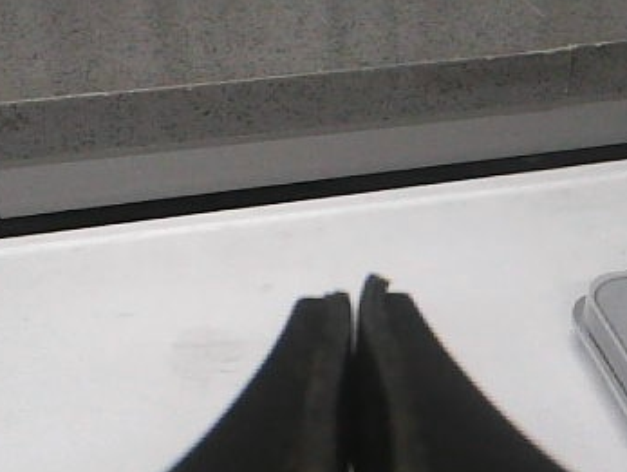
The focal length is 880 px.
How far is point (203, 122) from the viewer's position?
54.4 cm

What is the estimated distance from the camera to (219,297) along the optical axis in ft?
1.70

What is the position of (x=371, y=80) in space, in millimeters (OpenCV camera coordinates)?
(36, -97, 548)

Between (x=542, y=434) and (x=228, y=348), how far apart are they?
0.17m

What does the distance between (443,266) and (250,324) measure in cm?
12.3

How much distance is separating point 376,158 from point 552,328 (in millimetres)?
172

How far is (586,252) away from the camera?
0.54 metres

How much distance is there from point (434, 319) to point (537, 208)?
0.13 meters

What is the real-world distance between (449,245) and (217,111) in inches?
6.51

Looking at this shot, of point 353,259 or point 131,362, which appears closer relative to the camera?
point 131,362

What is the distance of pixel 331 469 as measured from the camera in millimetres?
87

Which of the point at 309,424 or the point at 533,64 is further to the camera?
the point at 533,64

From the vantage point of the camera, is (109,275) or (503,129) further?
(503,129)

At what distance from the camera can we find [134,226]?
0.57m

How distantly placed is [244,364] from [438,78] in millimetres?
218

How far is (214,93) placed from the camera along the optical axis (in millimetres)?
534

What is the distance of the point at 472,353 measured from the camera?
0.47 metres

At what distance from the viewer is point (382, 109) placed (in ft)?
1.84

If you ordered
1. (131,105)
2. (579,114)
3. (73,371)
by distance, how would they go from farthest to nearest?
(579,114)
(131,105)
(73,371)

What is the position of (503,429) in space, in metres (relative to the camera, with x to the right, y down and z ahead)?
(0.018, 0.018, 0.085)

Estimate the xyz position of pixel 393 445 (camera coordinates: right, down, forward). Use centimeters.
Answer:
(0.8, 2.0, 8.7)

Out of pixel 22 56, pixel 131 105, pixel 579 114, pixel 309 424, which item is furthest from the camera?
pixel 579 114

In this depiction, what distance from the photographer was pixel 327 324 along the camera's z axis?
0.380 ft
